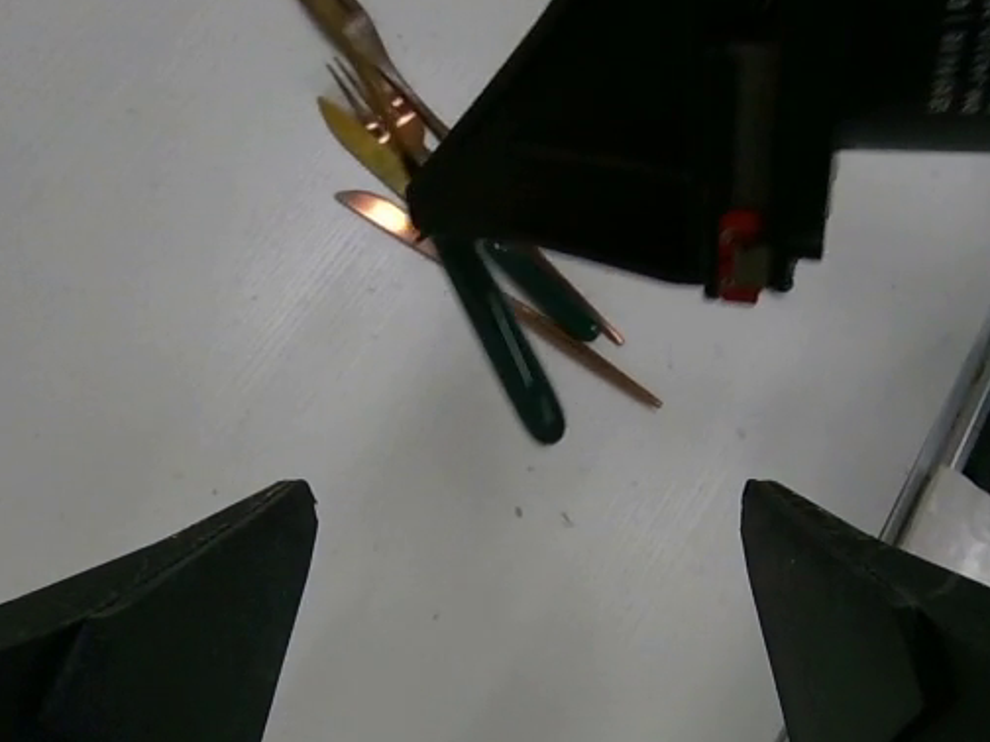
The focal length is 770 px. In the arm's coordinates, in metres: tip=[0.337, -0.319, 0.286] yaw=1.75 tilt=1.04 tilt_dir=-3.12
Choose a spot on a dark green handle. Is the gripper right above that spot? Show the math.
Dark green handle: pixel (517, 368)
Spot straight below the gripper: (413, 506)
Error right in the image ≈ 0.014 m
Error up in the image ≈ 0.039 m
Image right, in the arm's axes = (cos(yaw), sin(yaw)) = (cos(1.75), sin(1.75)) = (-0.178, 0.984)
Image up, in the arm's axes = (-sin(yaw), cos(yaw)) = (-0.984, -0.178)
Move = error right · image right + error up · image up = 0.014 · (-0.178, 0.984) + 0.039 · (-0.984, -0.178) = (-0.041, 0.007) m
Goal = tip + move = (0.337, -0.319) + (-0.041, 0.007) = (0.296, -0.312) m
Length of the move = √((-0.041)² + 0.007²) = 0.042 m
Lined up (within 0.02 m)? 0.042 ≥ 0.02, so no
